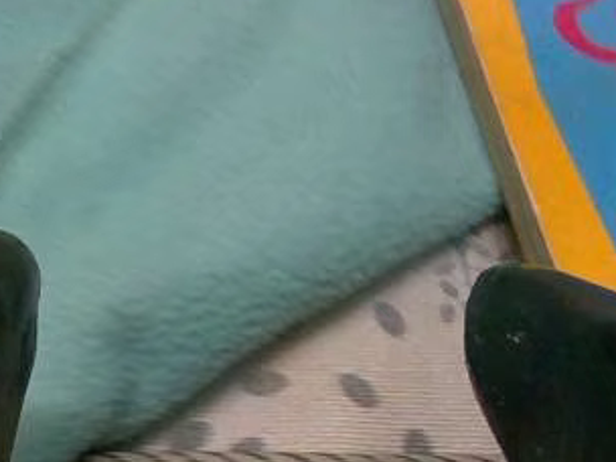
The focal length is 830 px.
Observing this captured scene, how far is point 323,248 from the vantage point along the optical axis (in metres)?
0.160

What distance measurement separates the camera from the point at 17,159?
0.552 feet

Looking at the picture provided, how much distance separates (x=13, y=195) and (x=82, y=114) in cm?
2.5

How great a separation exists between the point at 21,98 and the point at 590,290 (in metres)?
0.134

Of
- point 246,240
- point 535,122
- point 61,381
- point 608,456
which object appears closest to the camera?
point 608,456

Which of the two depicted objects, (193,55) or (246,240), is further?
(193,55)

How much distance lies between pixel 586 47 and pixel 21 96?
0.429 feet

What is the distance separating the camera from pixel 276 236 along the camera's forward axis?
0.158 meters

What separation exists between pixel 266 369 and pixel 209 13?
9.2 centimetres

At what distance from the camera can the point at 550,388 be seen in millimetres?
85

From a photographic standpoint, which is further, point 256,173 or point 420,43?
point 420,43

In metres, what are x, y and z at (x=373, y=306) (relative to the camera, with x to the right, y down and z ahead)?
(0.012, 0.015, 0.165)

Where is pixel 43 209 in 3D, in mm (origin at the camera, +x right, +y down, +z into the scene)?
(-53, -4, 159)

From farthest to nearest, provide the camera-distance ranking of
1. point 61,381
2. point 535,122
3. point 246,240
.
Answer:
point 535,122 → point 246,240 → point 61,381

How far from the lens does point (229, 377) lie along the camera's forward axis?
154mm

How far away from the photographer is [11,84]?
183 mm

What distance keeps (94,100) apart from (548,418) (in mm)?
126

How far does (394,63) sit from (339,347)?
0.231ft

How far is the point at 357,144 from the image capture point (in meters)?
0.176

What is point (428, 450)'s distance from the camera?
0.488 ft

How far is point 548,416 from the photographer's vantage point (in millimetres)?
86

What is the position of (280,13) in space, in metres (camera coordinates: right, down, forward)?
(-0.007, -0.053, 0.201)

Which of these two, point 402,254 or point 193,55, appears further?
point 193,55
